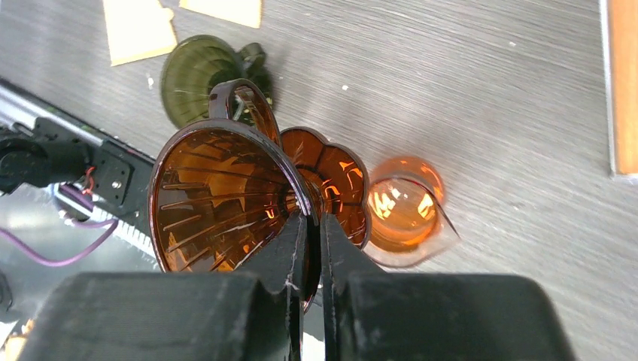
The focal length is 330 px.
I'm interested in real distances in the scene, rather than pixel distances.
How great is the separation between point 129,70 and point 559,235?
57.7 centimetres

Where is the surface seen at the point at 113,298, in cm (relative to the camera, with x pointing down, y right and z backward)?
(1.2, -2.1, -3.2)

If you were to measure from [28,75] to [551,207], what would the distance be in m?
0.76

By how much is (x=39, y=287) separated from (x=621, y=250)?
0.84 meters

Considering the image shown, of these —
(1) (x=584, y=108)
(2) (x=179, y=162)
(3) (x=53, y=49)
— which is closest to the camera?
(2) (x=179, y=162)

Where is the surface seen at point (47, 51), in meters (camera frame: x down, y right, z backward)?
(-0.203, -0.427, -0.502)

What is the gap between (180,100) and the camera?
0.36m

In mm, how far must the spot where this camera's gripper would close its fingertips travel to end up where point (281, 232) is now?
38

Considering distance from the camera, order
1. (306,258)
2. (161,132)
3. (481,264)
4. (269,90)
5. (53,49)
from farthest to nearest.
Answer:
(53,49), (161,132), (269,90), (481,264), (306,258)

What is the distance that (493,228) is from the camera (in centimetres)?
34.8

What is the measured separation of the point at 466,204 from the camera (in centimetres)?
35.3

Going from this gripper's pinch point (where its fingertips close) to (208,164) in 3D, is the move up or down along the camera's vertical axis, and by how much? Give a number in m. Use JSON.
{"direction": "up", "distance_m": 0.026}

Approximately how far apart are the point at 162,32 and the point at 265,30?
15.2 centimetres

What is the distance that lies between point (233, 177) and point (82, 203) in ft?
1.60

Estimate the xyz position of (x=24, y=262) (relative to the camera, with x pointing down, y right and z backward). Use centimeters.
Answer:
(14.5, -53.0, -57.6)

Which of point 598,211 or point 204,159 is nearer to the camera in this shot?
point 204,159

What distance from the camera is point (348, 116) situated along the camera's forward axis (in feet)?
1.24

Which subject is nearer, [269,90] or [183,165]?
[183,165]

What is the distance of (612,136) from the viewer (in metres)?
0.30

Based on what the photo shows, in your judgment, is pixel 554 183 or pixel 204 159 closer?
pixel 204 159

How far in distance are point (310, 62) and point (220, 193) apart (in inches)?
10.21

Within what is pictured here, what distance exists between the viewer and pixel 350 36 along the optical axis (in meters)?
0.37

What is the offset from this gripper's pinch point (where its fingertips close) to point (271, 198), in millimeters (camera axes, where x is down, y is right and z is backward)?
(-7, -25, -36)

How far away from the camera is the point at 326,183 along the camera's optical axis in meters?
0.19

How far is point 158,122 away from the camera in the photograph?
1.502 ft

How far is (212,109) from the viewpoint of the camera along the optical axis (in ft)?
0.49

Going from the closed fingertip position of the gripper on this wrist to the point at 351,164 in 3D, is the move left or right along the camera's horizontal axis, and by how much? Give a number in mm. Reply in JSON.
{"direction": "right", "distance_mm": 21}
